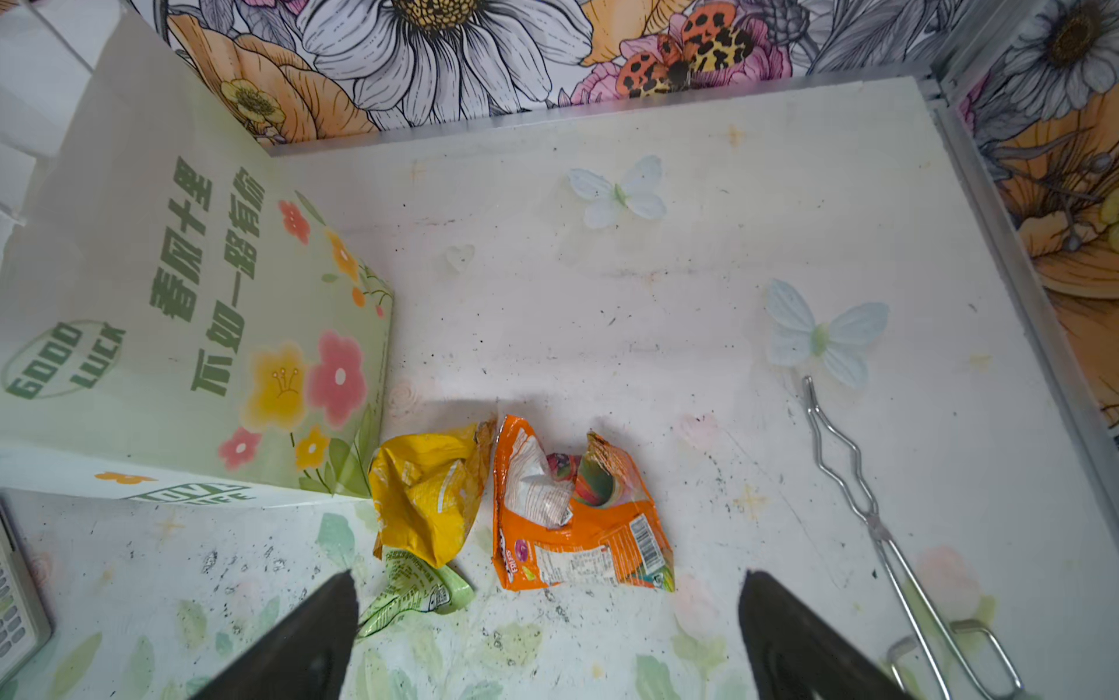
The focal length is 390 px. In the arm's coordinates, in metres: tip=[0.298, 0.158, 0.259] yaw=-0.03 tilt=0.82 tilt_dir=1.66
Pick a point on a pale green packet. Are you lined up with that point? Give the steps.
Pale green packet: at (425, 589)
Where the gripper would land if it went straight down: (578, 546)
Error right in the image ≈ -0.120 m
Error up in the image ≈ -0.030 m
Image right, in the arm's axes = (cos(yaw), sin(yaw)) = (cos(-0.03), sin(-0.03)) = (1.000, -0.030)
Image up, in the arm's axes = (-sin(yaw), cos(yaw)) = (0.030, 1.000)
Move = error right × image right + error up × image up = -0.120 × (1.000, -0.030) + (-0.030) × (0.030, 1.000) = (-0.121, -0.026) m
New position = tip + move = (0.298, 0.158) + (-0.121, -0.026) = (0.177, 0.132) m
Length of the move = √((-0.121)² + (-0.026)²) = 0.124 m
Lined up (within 0.02 m)? 0.124 ≥ 0.02, so no
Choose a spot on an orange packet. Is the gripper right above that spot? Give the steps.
Orange packet: at (577, 523)
Where the gripper would land if it went straight down: (578, 546)
Error right in the image ≈ 0.000 m
Error up in the image ≈ 0.014 m
Image right, in the arm's axes = (cos(yaw), sin(yaw)) = (cos(-0.03), sin(-0.03)) = (1.000, -0.030)
Image up, in the arm's axes = (-sin(yaw), cos(yaw)) = (0.030, 1.000)
Move = error right × image right + error up × image up = 0.000 × (1.000, -0.030) + 0.014 × (0.030, 1.000) = (0.000, 0.014) m
New position = tip + move = (0.298, 0.158) + (0.000, 0.014) = (0.298, 0.172) m
Length of the move = √(0.000² + 0.014²) = 0.014 m
Lined up (within 0.02 m)? 0.014 < 0.02, so yes
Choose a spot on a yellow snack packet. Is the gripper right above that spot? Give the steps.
Yellow snack packet: at (429, 472)
Where the gripper would land if it went straight down: (578, 546)
Error right in the image ≈ -0.111 m
Error up in the image ≈ 0.048 m
Image right, in the arm's axes = (cos(yaw), sin(yaw)) = (cos(-0.03), sin(-0.03)) = (1.000, -0.030)
Image up, in the arm's axes = (-sin(yaw), cos(yaw)) = (0.030, 1.000)
Move = error right × image right + error up × image up = -0.111 × (1.000, -0.030) + 0.048 × (0.030, 1.000) = (-0.110, 0.051) m
New position = tip + move = (0.298, 0.158) + (-0.110, 0.051) = (0.188, 0.209) m
Length of the move = √((-0.110)² + 0.051²) = 0.121 m
Lined up (within 0.02 m)? 0.121 ≥ 0.02, so no
